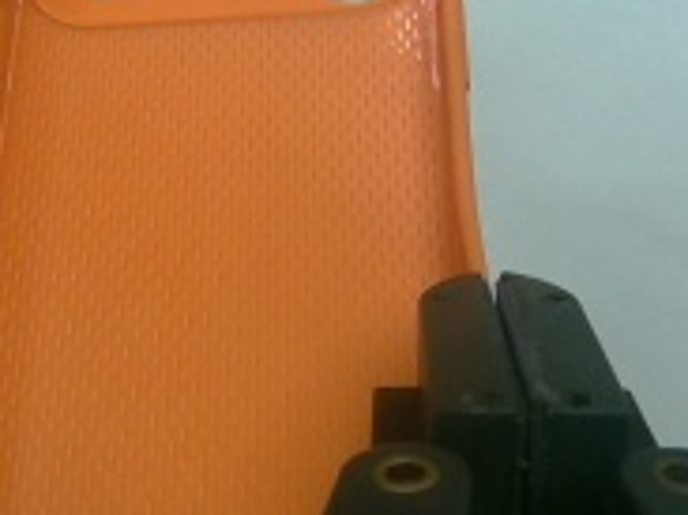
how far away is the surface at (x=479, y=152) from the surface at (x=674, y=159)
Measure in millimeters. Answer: 74
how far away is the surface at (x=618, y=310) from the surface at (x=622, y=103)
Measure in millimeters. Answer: 101
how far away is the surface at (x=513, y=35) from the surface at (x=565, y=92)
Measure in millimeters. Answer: 42
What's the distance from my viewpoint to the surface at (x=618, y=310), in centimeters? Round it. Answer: 26
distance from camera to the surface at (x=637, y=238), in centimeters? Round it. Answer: 28
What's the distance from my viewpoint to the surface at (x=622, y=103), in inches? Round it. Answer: 13
